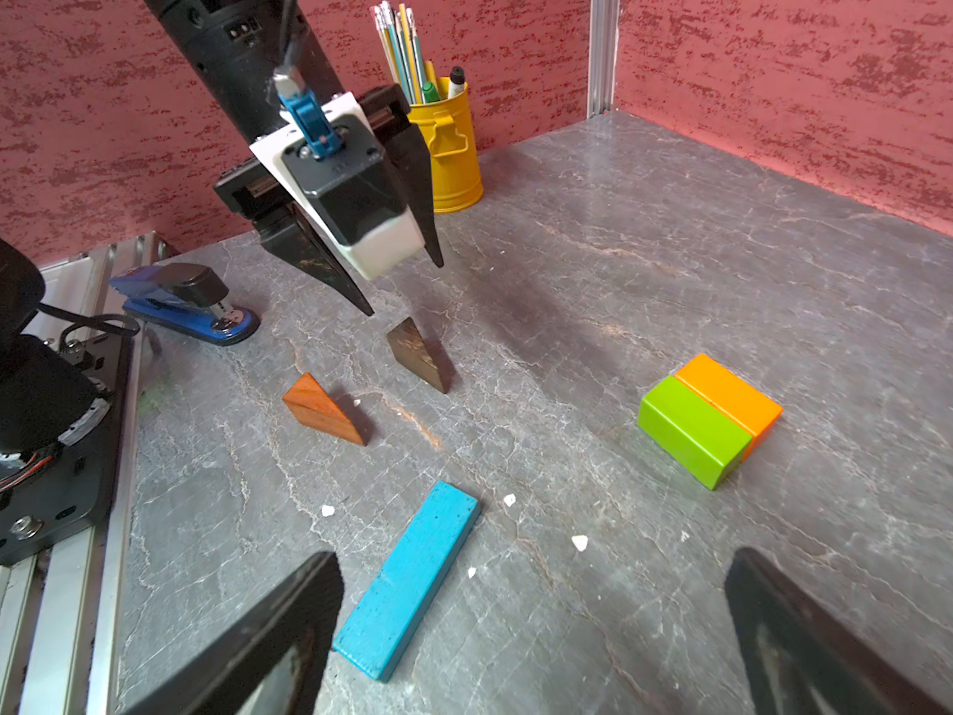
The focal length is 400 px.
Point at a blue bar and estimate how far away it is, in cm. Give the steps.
Position in the image: (411, 575)
Endpoints: (383, 565), (435, 595)
Span in pixels = sqrt((435 - 383)^2 + (595 - 565)^2) = 60 px
Actual span: about 3.2 cm
Distance = focal length * actual span / span in pixels = 400 * 3.2 / 60 = 21.3 cm
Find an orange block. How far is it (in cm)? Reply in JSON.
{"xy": [729, 391], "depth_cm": 25.8}
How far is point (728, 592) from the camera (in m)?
0.097
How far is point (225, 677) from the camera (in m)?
0.061
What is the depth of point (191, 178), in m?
0.512
